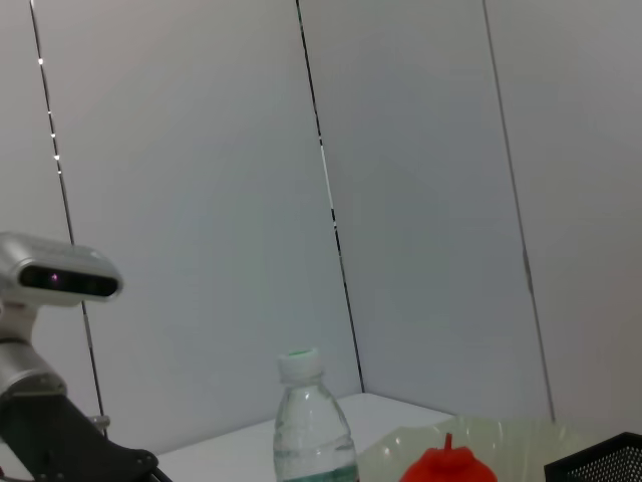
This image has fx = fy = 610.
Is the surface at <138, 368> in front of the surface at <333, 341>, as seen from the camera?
Yes.
